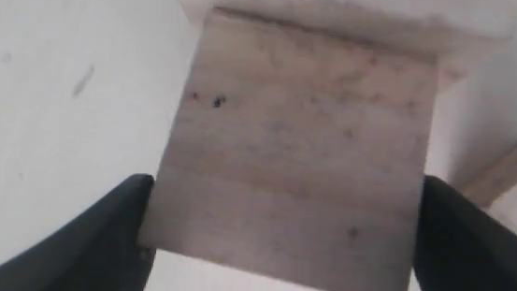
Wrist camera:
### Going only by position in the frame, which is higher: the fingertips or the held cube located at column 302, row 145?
the held cube located at column 302, row 145

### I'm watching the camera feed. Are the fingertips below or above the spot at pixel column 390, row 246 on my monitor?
above

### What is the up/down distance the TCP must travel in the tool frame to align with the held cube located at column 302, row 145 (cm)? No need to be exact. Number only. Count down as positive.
-2

